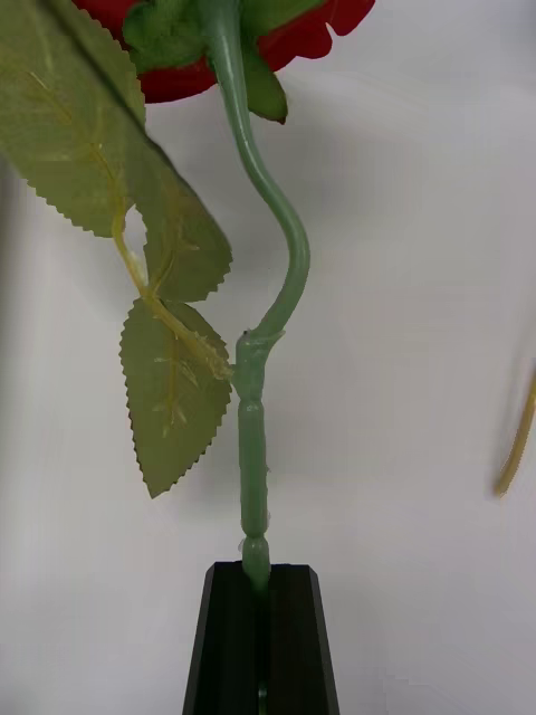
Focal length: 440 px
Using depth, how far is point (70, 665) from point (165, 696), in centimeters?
3.7 cm

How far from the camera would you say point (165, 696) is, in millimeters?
160 mm

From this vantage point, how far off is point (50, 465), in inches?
6.4 in

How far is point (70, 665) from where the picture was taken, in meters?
0.158 m

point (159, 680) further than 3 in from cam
Yes

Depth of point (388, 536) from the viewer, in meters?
0.171 m

